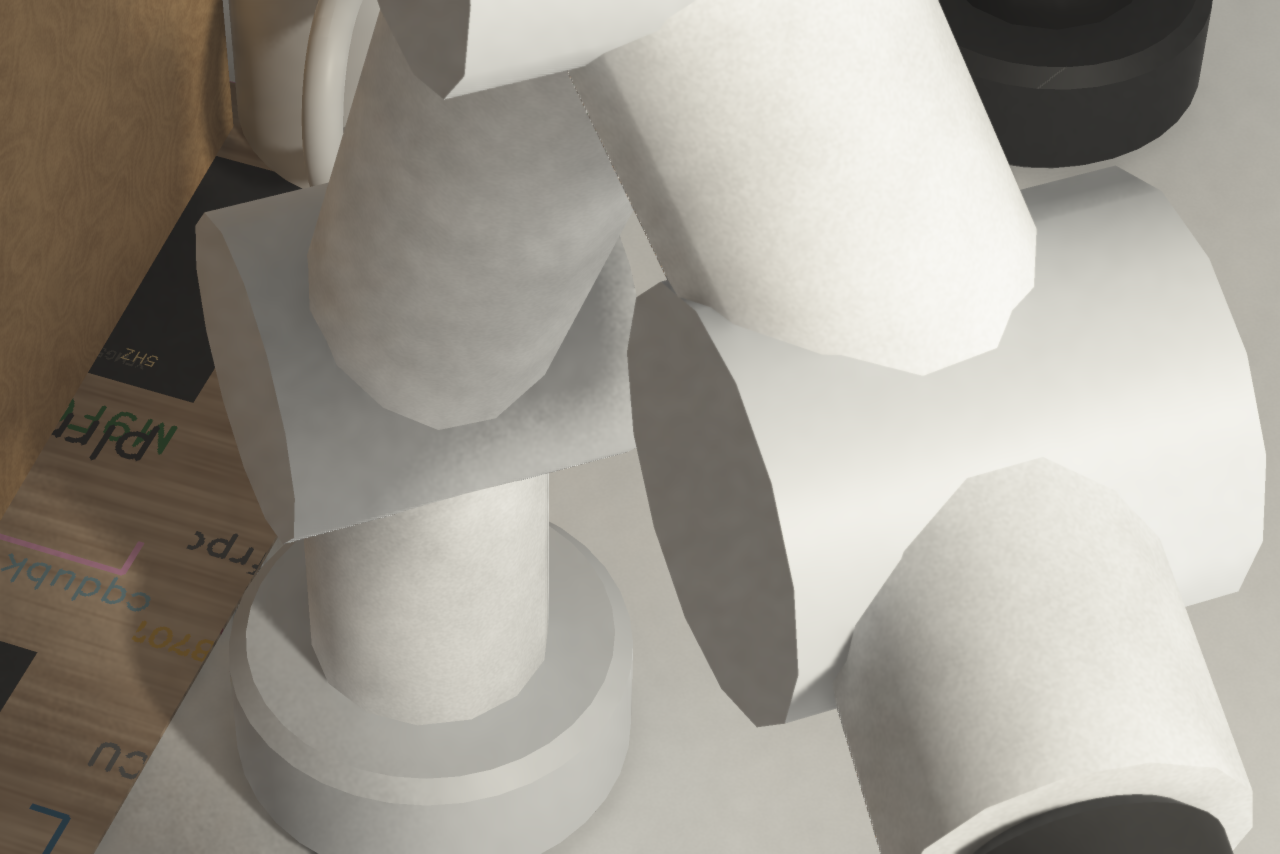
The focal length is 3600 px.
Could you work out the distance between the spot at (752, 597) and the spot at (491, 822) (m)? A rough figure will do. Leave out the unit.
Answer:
0.26
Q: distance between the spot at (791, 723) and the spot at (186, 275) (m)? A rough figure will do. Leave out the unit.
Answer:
0.20
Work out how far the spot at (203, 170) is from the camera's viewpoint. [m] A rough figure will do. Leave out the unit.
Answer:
0.93
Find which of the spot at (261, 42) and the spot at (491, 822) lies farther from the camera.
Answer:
spot at (261, 42)
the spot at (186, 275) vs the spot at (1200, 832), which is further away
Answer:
spot at (186, 275)
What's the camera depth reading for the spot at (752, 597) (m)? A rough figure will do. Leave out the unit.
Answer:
0.52
